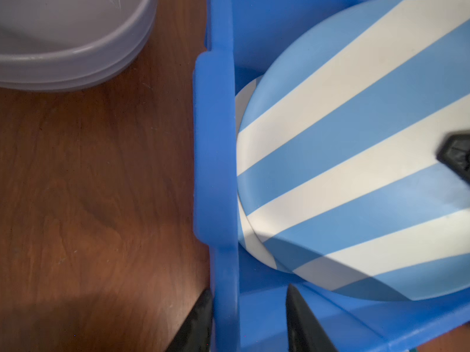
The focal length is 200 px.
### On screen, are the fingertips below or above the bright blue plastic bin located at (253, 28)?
In the camera image, the fingertips are below the bright blue plastic bin located at (253, 28).

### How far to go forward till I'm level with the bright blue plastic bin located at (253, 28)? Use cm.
Close to 13.4 cm.

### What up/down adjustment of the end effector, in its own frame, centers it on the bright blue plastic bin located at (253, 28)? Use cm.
Go 12.0 cm up.

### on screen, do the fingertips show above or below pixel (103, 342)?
In the camera image, the fingertips are above pixel (103, 342).

